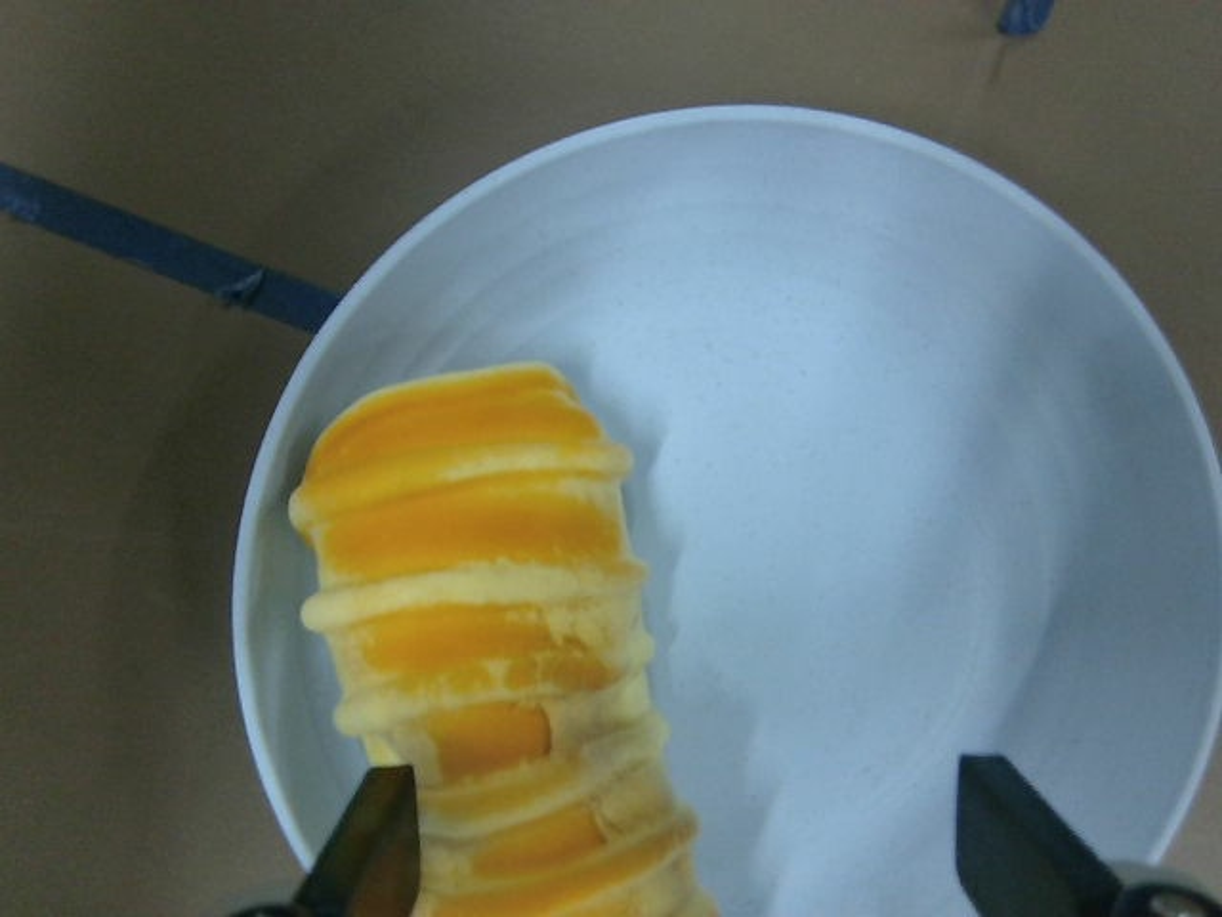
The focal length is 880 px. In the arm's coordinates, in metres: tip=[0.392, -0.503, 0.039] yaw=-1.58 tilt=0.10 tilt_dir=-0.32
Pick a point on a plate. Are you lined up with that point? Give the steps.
Plate: pixel (923, 501)
Where the gripper would land: (680, 779)
Offset right in the image ≈ 0.059 m
Offset up in the image ≈ 0.049 m
Image right, in the arm's axes = (cos(yaw), sin(yaw)) = (cos(-1.58), sin(-1.58)) = (-0.009, -1.000)
Image up, in the arm's axes = (-sin(yaw), cos(yaw)) = (1.000, -0.009)
Move = offset right × image right + offset up × image up = 0.059 × (-0.009, -1.000) + 0.049 × (1.000, -0.009) = (0.048, -0.059) m
New position = tip + move = (0.392, -0.503) + (0.048, -0.059) = (0.440, -0.562) m
Length of the move = √(0.048² + (-0.059)²) = 0.076 m
Lined up (within 0.02 m)? 0.076 ≥ 0.02, so no
